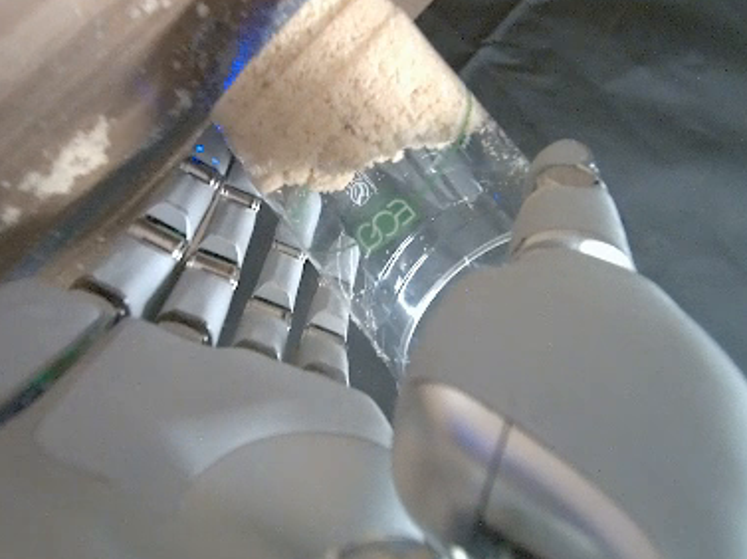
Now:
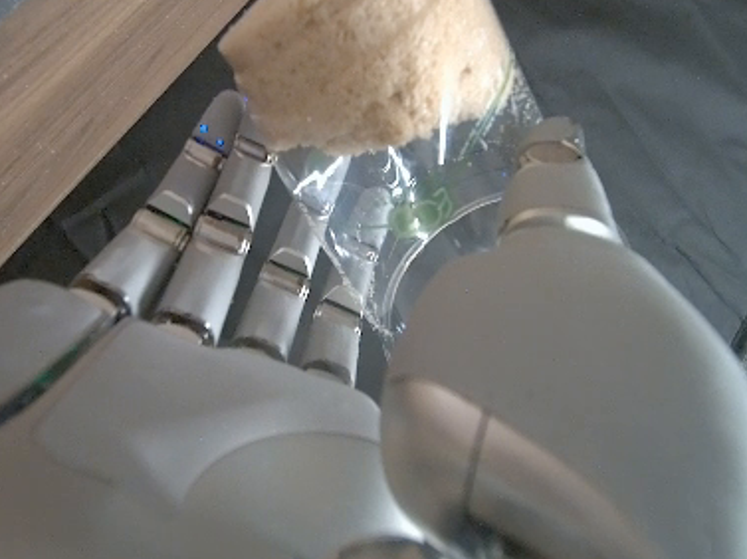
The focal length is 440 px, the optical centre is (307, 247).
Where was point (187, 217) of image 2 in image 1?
moved
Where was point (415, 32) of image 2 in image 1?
moved
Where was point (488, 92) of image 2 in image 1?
moved
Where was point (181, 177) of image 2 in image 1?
moved
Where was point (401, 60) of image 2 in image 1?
moved
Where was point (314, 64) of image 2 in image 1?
moved
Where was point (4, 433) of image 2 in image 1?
on the gripper
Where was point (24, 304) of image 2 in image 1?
on the gripper
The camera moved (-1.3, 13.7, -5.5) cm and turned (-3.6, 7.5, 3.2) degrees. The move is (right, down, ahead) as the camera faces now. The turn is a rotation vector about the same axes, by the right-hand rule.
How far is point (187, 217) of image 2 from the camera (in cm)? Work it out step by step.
In image 1: it moved, so can't triangulate
Depth by eye ≈ 11.8 cm
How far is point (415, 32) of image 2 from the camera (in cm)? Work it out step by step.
In image 1: it moved, so can't triangulate
Depth by eye ≈ 8.7 cm
